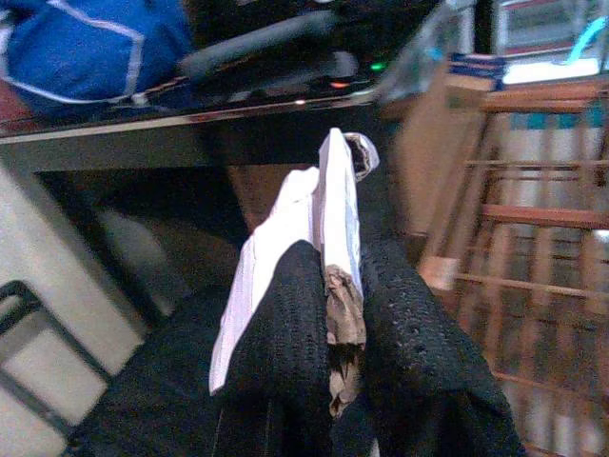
**Question:** What depth does the camera see pixel [243, 109] at? No need to be exact. Tell me briefly.
**Answer:** Roughly 412 mm.

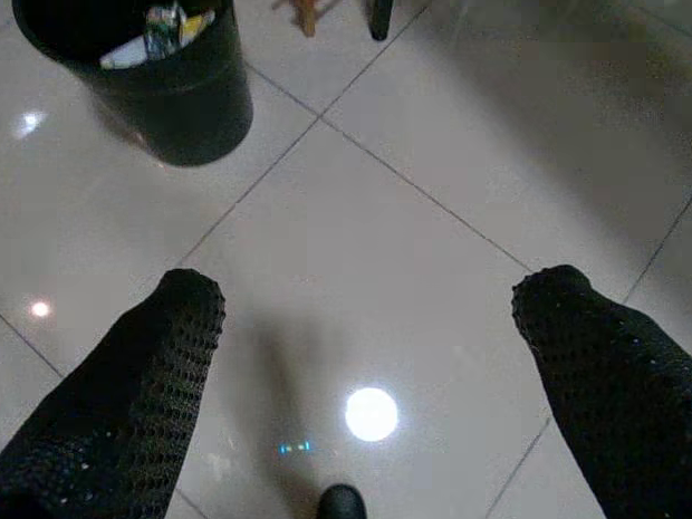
**Question:** What depth does the camera see pixel [374, 221] at? No need to be exact. Tell me briefly.
**Answer:** Roughly 720 mm.

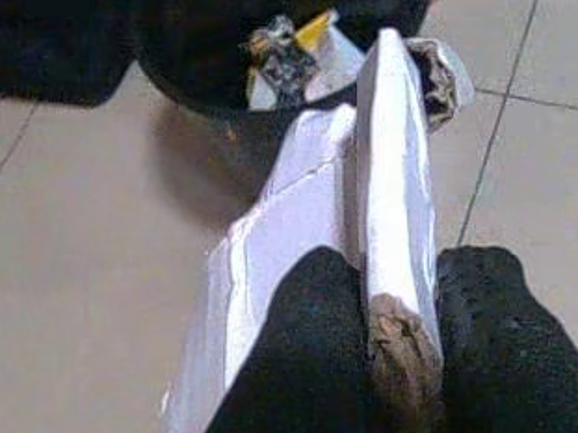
**Question:** What depth does the camera see pixel [486, 402] at? No need to be exact. Tell me briefly.
**Answer:** Roughly 65 mm.

